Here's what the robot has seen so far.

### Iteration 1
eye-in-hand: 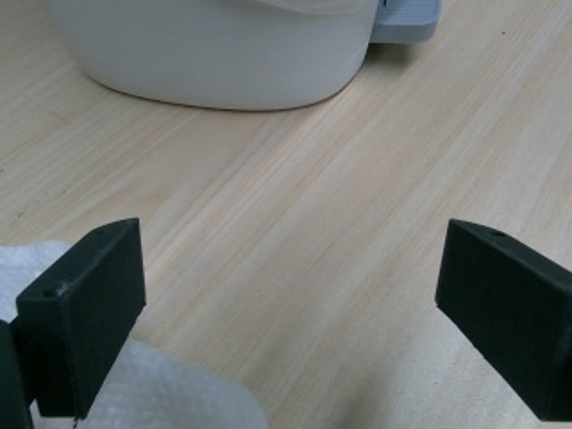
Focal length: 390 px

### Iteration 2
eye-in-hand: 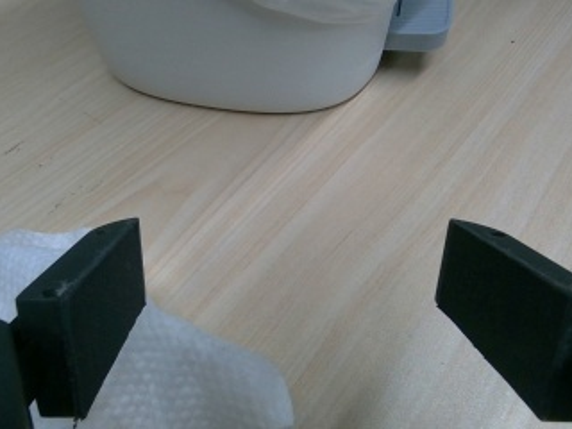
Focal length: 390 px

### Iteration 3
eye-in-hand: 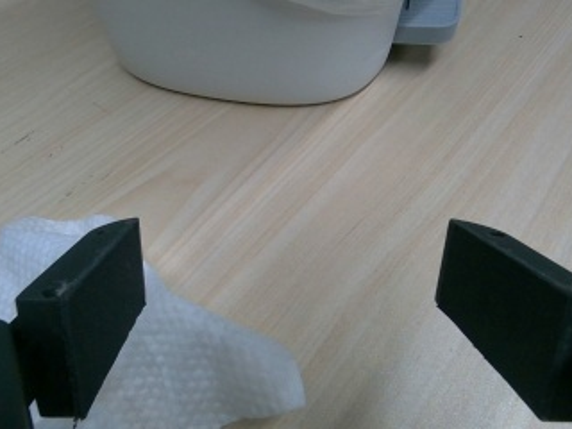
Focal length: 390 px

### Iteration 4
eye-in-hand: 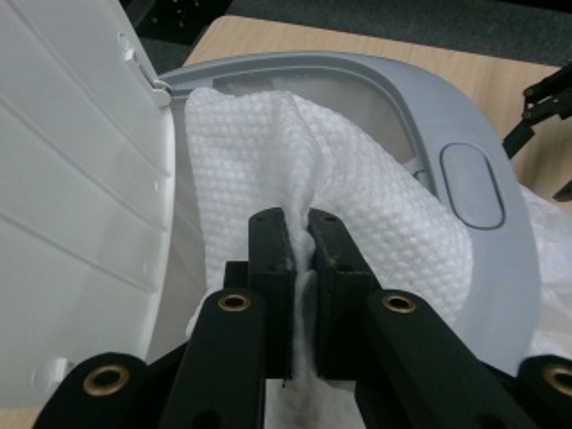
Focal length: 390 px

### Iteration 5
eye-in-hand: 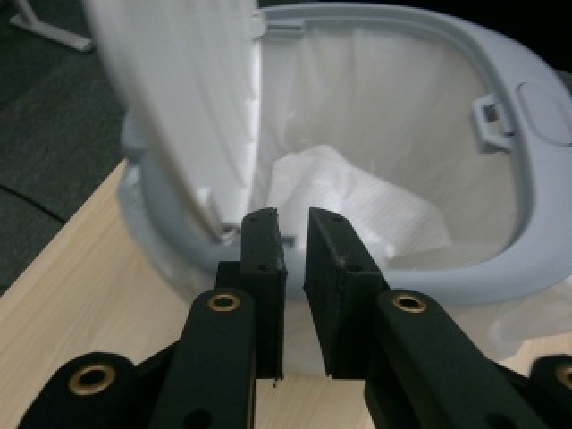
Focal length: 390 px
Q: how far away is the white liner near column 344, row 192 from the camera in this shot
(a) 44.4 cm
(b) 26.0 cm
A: (b)
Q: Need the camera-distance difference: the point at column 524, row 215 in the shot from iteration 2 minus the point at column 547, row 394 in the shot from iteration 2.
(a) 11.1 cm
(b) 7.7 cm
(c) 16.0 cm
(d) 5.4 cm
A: (a)
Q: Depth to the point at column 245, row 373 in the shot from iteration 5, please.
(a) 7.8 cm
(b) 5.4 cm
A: (b)
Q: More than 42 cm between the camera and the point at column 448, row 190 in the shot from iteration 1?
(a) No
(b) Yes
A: (a)
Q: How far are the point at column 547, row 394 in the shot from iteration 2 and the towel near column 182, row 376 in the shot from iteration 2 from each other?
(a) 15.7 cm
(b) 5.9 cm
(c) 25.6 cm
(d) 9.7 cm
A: (d)
